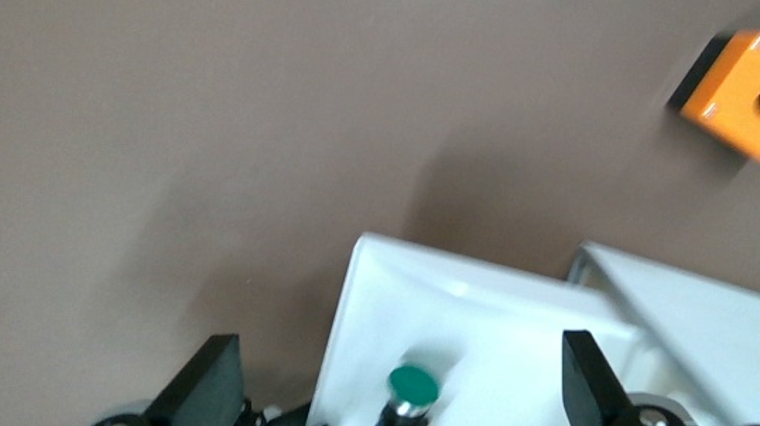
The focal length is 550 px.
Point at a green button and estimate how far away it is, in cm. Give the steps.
Position in the image: (413, 387)
Edges: (395, 369), (430, 404)
Size in pixels = √((430 - 395)² + (404 - 369)²) = 49 px
Physical size ≈ 3.4 cm
Distance = focal length · physical size / size in pixels = 550 · 3.4 / 49 = 38.2 cm
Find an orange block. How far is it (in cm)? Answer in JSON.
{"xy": [752, 90], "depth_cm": 39.8}
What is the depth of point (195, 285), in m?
0.49
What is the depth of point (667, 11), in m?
0.45
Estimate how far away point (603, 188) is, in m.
0.47
